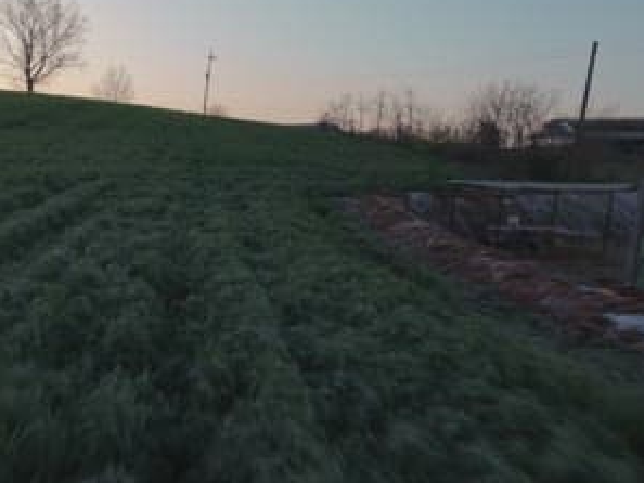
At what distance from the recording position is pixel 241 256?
7.98 meters

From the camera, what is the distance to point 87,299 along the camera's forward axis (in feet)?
16.6

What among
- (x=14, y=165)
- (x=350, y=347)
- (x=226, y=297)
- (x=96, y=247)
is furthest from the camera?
(x=14, y=165)

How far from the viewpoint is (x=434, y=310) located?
21.8 ft

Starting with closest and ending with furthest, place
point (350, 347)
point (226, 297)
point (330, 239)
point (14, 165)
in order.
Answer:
point (350, 347) → point (226, 297) → point (330, 239) → point (14, 165)

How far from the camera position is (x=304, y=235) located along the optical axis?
404 inches

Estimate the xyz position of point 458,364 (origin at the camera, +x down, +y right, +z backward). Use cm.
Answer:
(101, 107, -494)

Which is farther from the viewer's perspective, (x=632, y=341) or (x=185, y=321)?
(x=632, y=341)

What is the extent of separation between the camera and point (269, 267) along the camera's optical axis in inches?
304

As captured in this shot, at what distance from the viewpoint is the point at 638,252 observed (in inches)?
527

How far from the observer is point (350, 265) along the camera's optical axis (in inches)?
320

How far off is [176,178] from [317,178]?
7983mm

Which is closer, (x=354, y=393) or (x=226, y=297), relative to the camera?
(x=354, y=393)

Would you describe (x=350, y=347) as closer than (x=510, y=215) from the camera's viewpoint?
Yes

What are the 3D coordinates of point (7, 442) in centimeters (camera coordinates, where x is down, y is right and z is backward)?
(107, -166, -272)

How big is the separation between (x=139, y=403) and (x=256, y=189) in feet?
44.7

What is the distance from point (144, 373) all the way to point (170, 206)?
788cm

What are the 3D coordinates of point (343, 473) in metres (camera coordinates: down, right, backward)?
(1.24, 0.09, -3.11)

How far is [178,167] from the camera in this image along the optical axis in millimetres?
19437

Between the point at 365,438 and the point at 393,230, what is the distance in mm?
10832

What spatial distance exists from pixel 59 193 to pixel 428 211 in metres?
13.9

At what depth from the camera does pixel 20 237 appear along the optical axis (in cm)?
730

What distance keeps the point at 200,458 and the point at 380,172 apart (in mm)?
26197
